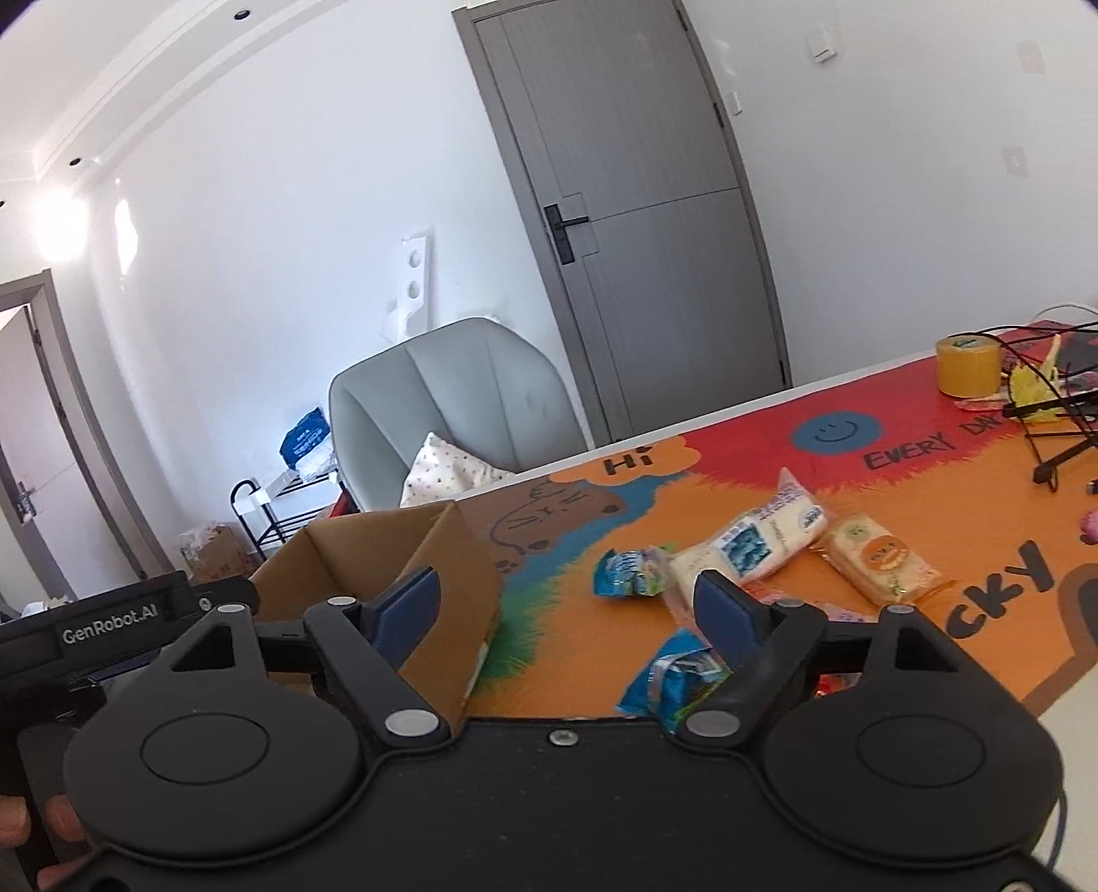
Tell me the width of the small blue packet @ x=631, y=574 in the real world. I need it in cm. 3.0 cm
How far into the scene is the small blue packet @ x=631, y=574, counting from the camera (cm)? 32.9 cm
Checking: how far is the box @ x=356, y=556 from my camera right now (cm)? 36.4 cm
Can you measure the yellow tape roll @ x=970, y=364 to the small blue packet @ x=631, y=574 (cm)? 40.6 cm
